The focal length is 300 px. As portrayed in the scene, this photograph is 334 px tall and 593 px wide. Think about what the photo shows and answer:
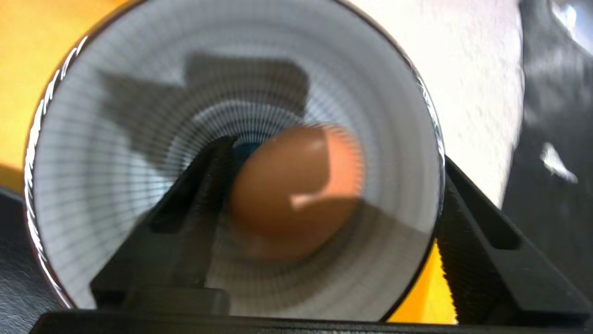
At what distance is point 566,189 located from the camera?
27.0 cm

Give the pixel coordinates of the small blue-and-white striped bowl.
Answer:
(116, 153)

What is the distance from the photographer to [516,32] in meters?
0.26

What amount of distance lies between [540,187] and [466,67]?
12.6cm

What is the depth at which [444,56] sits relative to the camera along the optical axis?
21.5 cm

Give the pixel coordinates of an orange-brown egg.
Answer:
(296, 185)

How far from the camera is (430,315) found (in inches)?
6.04

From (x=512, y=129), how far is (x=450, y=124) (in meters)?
0.07

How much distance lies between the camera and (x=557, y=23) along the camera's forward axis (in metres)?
0.29

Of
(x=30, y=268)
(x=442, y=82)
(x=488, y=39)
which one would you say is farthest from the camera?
(x=488, y=39)

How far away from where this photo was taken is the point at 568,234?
0.864 ft

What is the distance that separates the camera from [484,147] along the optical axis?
22.7 cm

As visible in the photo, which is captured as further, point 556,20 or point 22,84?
point 556,20

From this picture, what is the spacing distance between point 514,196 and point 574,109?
13.6 cm

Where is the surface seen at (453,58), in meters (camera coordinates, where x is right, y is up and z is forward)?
(0.115, 0.078, 0.219)

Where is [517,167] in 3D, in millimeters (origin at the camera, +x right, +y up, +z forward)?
(180, -2, 243)

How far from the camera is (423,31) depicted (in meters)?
0.21

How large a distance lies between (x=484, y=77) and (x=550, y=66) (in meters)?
0.10
